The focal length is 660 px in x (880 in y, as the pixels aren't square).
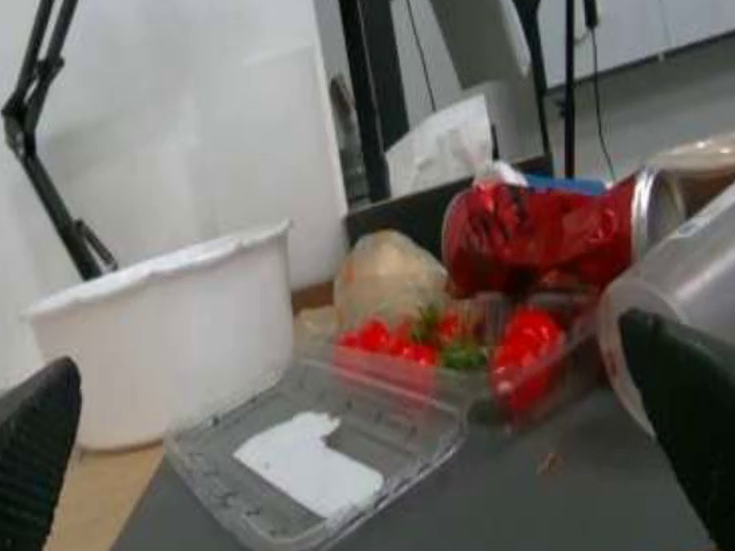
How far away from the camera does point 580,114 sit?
9.867ft

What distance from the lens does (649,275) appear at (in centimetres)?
27.9

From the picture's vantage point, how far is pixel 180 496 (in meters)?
0.36

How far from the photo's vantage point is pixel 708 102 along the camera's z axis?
3.03 metres

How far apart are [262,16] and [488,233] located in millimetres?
494

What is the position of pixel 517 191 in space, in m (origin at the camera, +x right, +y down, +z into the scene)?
(0.096, -0.041, 0.441)

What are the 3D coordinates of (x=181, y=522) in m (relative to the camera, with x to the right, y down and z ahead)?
(-0.096, 0.097, 0.331)

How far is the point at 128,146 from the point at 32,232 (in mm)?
160

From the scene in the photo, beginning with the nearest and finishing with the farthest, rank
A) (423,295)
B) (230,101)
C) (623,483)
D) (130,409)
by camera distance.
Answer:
(623,483)
(130,409)
(423,295)
(230,101)

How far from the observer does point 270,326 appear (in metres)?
0.50

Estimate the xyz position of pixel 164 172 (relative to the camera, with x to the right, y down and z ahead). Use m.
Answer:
(-0.261, -0.099, 0.825)

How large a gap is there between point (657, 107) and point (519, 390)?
9.845ft

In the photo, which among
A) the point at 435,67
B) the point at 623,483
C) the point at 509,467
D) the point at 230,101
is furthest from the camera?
the point at 435,67

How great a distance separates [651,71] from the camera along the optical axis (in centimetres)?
300.4

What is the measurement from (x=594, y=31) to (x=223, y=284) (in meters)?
2.44

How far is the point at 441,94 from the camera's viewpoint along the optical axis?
285.7 centimetres

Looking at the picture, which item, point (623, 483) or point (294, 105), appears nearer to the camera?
point (623, 483)

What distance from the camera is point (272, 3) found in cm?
81.3

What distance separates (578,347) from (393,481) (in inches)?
4.61

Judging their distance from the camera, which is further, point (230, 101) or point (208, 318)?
point (230, 101)

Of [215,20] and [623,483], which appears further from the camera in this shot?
[215,20]

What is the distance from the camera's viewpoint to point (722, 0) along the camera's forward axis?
2.62 meters

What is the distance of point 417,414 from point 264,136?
19.65 inches
